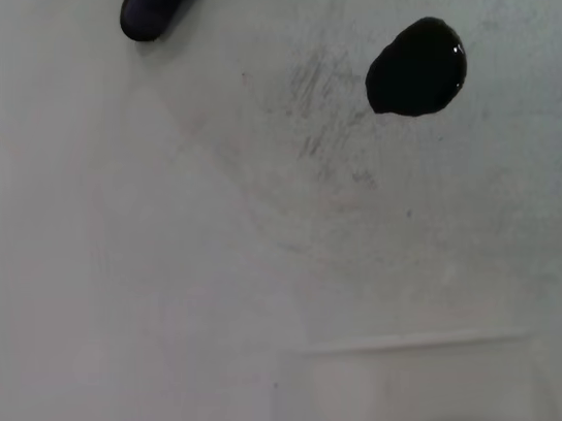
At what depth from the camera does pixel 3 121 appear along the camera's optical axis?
0.435m

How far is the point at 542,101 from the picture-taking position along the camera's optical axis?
229mm

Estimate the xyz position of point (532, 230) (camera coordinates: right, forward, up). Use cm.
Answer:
(8.9, 22.6, -0.7)

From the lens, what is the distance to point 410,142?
25.6cm

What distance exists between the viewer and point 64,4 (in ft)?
1.352

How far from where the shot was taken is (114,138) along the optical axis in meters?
0.364

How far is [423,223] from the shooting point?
248 mm

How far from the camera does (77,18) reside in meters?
0.401

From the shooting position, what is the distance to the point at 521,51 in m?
0.235

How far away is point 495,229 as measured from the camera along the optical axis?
232 mm
